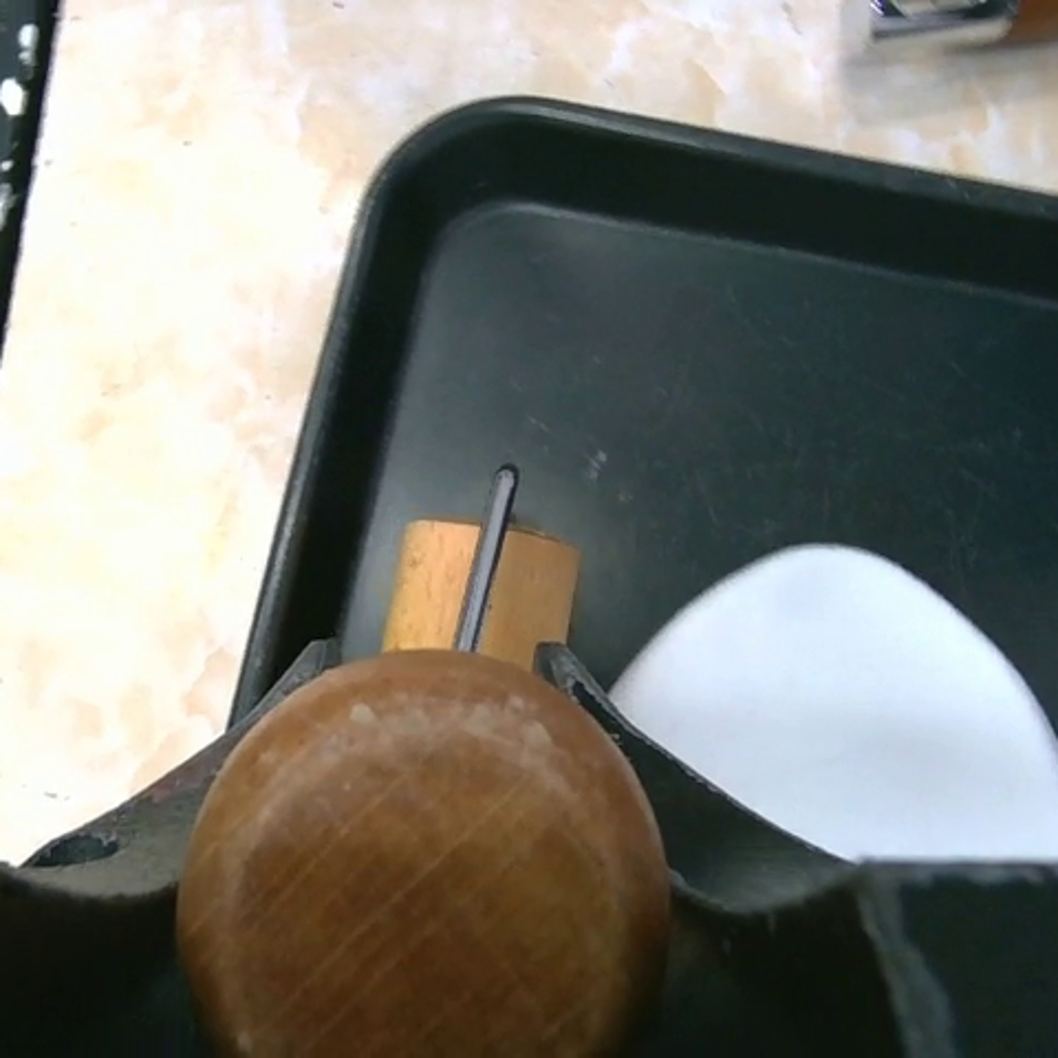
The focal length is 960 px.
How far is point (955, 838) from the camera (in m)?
0.216
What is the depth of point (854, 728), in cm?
22.5
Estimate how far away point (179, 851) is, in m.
0.074
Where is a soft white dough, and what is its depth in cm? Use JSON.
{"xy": [818, 684], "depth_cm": 22.7}
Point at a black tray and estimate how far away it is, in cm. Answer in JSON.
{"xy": [779, 347], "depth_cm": 24.1}
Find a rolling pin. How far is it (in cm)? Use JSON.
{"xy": [422, 876], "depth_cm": 5.9}
